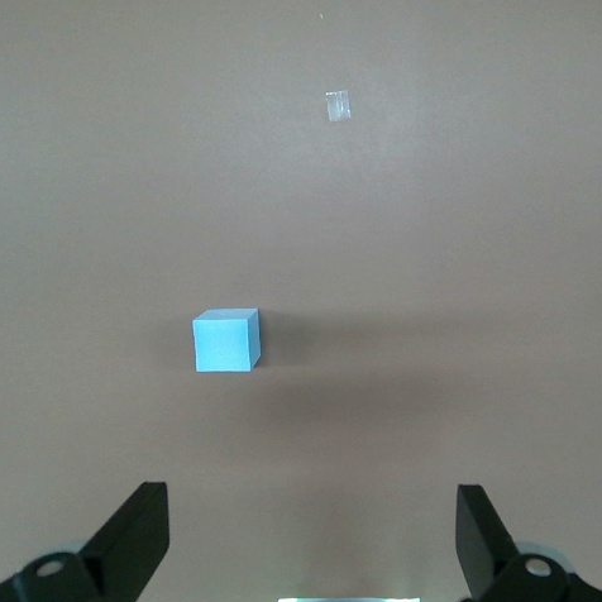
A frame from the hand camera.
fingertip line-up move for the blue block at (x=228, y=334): left 12 cm, up 0 cm
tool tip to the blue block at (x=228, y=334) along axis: 37 cm
